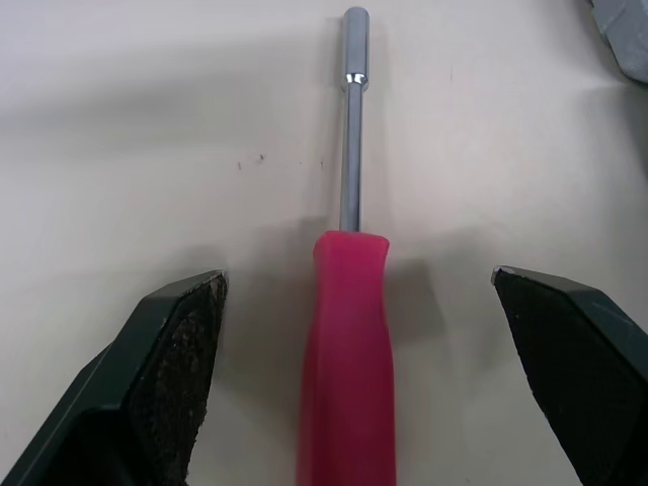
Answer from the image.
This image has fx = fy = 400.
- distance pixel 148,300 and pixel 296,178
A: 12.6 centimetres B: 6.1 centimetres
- B
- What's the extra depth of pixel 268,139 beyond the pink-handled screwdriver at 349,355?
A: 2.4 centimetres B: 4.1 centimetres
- B
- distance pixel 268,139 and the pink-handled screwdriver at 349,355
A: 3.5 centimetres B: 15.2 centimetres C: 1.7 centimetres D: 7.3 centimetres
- D
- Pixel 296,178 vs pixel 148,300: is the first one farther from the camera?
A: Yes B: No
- A
